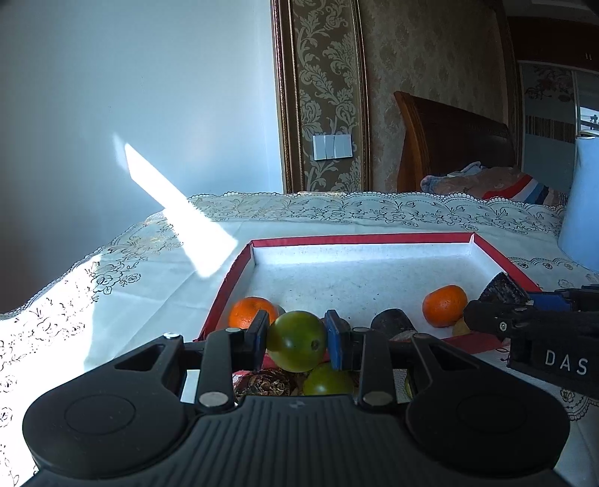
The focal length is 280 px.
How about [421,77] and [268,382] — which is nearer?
[268,382]

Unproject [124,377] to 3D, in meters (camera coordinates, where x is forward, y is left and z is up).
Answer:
(0.060, 0.047, -0.035)

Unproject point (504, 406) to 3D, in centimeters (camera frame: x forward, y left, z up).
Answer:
(4.5, -5.0, -3.7)

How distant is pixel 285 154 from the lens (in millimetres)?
879

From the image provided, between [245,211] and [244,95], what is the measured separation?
1.571 ft

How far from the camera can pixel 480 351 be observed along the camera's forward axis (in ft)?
0.616

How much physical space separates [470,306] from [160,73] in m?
0.931

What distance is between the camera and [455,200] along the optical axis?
580 millimetres

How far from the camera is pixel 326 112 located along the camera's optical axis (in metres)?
0.912

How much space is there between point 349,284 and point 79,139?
85.1cm

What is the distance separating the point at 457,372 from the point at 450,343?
137 millimetres

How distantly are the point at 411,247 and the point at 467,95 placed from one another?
187.6cm

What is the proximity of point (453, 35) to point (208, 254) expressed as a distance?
2036mm

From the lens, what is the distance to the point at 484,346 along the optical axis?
0.184 metres

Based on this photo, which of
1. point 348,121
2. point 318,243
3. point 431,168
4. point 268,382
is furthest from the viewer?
point 431,168

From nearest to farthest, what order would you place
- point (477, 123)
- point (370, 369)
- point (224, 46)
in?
point (370, 369) → point (224, 46) → point (477, 123)

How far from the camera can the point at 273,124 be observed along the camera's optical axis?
0.849 m

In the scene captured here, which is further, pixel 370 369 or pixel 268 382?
pixel 268 382

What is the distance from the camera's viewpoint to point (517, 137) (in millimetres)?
2176

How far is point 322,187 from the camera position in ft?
3.312

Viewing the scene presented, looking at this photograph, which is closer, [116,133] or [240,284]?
[240,284]

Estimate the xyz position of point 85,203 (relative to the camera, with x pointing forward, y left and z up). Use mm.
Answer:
(678, 650, 140)

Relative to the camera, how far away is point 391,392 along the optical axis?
0.061 metres
